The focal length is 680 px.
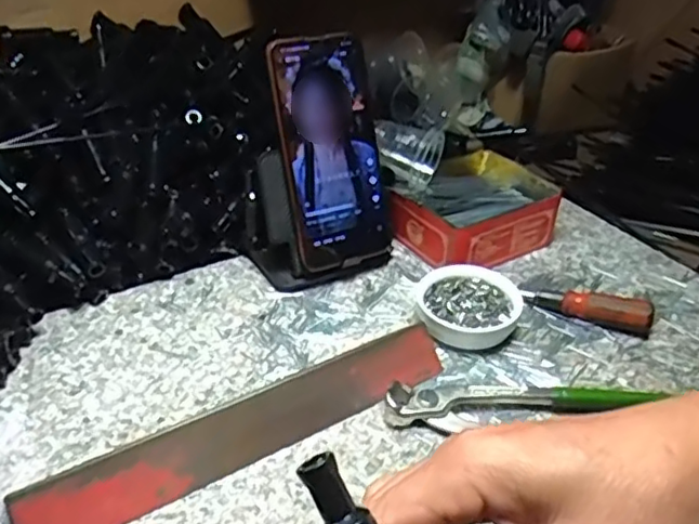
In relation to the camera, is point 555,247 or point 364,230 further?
point 555,247

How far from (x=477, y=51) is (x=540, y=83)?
0.092 metres

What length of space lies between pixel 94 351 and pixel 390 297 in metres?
0.215

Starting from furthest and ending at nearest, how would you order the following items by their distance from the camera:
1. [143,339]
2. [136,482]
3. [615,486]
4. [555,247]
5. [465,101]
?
[465,101] → [555,247] → [143,339] → [136,482] → [615,486]

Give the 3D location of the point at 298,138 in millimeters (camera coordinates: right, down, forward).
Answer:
(-38, -91, 502)

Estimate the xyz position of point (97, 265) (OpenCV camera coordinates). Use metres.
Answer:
(-0.182, 0.003, 0.495)

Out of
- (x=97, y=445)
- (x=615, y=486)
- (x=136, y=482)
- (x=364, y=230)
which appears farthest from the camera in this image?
(x=364, y=230)

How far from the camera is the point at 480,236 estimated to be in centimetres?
53.6

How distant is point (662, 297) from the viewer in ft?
1.746

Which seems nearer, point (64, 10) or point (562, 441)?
point (562, 441)

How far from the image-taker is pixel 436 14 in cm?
81.5

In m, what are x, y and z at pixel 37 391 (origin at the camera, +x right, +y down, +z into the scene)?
(-0.197, 0.081, 0.431)

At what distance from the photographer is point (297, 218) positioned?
0.505 meters

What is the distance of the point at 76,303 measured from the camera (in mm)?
499

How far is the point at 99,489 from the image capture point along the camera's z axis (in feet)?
1.144

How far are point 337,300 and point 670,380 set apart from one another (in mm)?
237

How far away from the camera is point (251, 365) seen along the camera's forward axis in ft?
1.494

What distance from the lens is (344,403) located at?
42.0cm

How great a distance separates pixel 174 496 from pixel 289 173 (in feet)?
0.777

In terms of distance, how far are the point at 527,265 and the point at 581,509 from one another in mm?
371

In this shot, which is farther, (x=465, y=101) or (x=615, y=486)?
(x=465, y=101)

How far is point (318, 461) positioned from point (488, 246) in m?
0.357

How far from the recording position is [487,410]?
1.387 ft
